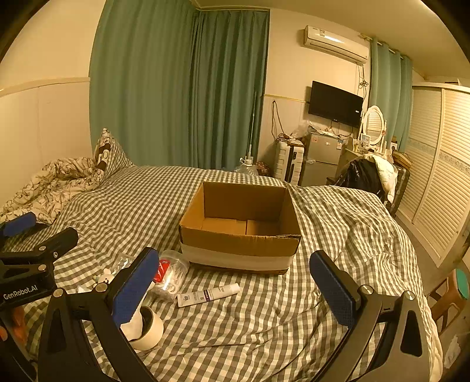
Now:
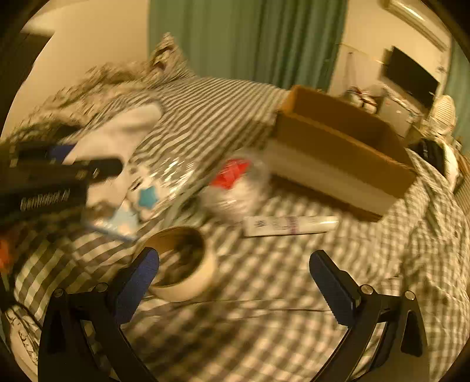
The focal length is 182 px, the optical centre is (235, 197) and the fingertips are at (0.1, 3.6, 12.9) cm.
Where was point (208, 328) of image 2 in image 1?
[164, 359]
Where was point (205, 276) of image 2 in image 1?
[158, 333]
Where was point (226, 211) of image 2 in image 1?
[164, 293]
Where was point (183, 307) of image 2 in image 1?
[149, 351]
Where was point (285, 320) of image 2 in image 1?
[211, 352]
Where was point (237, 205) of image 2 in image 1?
[169, 289]
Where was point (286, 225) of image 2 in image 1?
[203, 296]
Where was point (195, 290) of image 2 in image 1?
[154, 342]
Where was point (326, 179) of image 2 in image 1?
[227, 260]
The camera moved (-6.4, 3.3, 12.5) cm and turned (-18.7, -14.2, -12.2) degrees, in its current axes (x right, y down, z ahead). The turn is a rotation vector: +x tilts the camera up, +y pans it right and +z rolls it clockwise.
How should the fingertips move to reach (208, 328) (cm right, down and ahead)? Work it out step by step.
In image 1: (164, 359)
Lens distortion: too large to triangulate
Estimated depth ≈ 12.0 cm
Right of the camera ≈ -2.2 cm
Down from the camera ≈ 10.8 cm
Offset = (right, down, depth) - fingertips = (-2.2, 10.8, 12.0) - (0.1, 3.6, 12.9) = (-2.3, 7.2, -0.9) cm
Between the fingers? no
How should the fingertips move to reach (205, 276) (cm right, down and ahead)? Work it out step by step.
In image 1: (158, 333)
Lens distortion: too large to triangulate
Estimated depth ≈ 15.1 cm
Right of the camera ≈ -2.7 cm
Down from the camera ≈ 7.1 cm
Offset = (right, down, depth) - fingertips = (-2.7, 7.1, 15.1) - (0.1, 3.6, 12.9) = (-2.8, 3.5, 2.2) cm
Between the fingers? no
